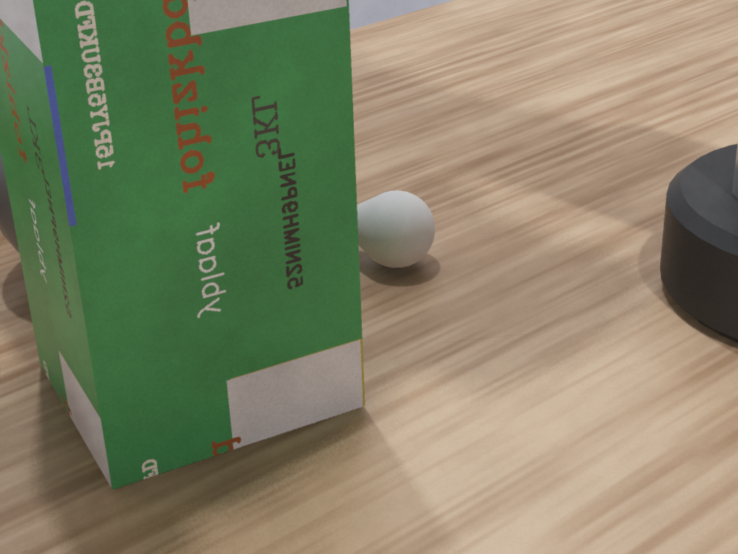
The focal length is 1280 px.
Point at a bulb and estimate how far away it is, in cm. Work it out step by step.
Pixel: (395, 229)
Edge pixels: (395, 190), (398, 267)
Size in pixels = √((398 − 395)² + (267 − 190)²) = 77 px
Physical size ≈ 2.6 cm
Depth = focal length × physical size ÷ size in pixels = 1280 × 2.6 ÷ 77 = 43.2 cm
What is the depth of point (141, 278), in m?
0.31
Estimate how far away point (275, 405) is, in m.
0.35
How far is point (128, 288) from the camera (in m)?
0.31
